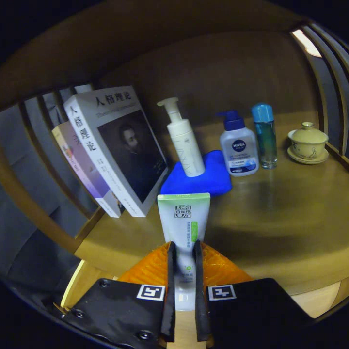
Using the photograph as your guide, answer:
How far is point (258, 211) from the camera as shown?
199mm

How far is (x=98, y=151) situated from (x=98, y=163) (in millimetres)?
25

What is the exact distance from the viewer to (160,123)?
37.2 cm

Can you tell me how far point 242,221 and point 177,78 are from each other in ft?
1.154

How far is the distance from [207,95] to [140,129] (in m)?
0.169

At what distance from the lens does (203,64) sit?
261 mm

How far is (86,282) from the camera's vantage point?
195 millimetres

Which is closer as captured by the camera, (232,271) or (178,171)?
(232,271)

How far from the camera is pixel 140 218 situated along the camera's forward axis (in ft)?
0.908

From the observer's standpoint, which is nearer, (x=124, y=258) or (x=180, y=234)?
(x=180, y=234)

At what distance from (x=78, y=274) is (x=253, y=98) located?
0.549 meters

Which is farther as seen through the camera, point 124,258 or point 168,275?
point 124,258

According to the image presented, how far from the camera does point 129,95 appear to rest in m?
0.279

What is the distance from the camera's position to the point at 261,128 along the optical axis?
0.755 feet

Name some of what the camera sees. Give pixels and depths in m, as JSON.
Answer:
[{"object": "dark blue pump", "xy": [238, 146], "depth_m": 0.248}, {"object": "wooden countertop", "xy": [300, 227], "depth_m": 0.142}, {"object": "light blue cap", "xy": [262, 113], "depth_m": 0.211}, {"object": "white pump bottle", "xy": [184, 140], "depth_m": 0.280}, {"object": "wooden back panel", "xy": [223, 68], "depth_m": 0.254}, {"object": "folded blue cloth", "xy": [208, 180], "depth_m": 0.273}]

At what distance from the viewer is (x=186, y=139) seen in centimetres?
28.0

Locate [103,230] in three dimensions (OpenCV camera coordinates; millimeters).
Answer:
(-144, 127, 277)

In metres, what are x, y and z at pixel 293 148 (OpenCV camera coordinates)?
(0.231, -0.061, 0.246)
